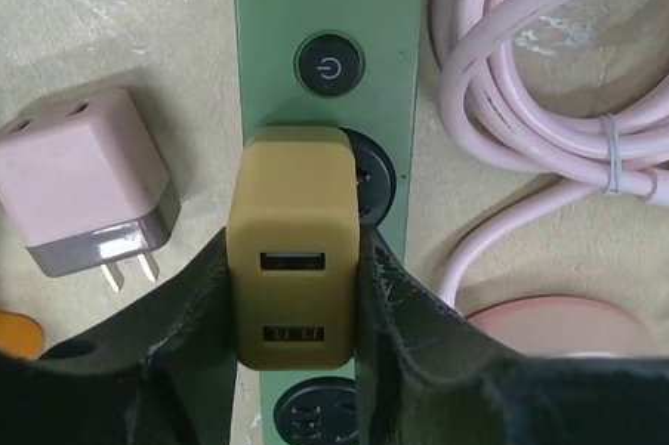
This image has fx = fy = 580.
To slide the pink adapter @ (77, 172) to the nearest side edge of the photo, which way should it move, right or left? left
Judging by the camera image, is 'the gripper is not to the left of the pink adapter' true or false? true
